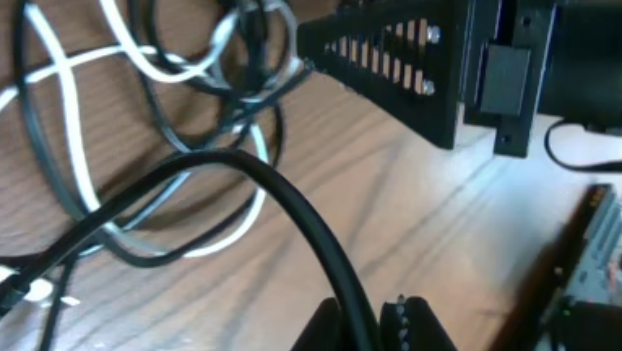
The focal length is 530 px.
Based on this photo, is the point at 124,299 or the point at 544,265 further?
the point at 544,265

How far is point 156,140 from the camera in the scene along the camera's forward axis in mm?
250

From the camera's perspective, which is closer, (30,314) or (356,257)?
(30,314)

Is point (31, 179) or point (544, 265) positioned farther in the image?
point (544, 265)

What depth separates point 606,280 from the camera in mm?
508

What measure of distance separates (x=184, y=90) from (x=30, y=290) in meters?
0.105

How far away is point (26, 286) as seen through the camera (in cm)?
21.2

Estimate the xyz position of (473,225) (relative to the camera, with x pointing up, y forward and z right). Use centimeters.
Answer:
(-3.9, 40.9, 12.9)

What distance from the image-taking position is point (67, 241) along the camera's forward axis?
21.8cm

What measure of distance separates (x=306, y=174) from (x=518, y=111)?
5.63 inches

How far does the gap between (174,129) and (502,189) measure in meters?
0.296

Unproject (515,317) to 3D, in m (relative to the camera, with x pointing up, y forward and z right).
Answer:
(-0.123, 0.445, 0.177)

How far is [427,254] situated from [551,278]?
18.1 cm

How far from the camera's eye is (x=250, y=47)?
0.279 meters

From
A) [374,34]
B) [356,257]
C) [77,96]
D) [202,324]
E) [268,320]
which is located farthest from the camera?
[356,257]

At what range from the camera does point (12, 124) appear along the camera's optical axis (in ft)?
0.703

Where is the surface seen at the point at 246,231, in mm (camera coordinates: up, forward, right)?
(-28, 278, -32)

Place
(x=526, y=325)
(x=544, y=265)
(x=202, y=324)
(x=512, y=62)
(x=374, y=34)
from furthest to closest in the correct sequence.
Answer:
(x=544, y=265) > (x=526, y=325) > (x=202, y=324) > (x=374, y=34) > (x=512, y=62)

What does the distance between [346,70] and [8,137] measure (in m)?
0.132

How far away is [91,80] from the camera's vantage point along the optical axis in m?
0.233

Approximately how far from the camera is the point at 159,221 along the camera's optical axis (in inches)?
9.84

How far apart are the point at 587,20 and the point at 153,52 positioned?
187 mm

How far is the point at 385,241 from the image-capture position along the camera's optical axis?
34.4cm
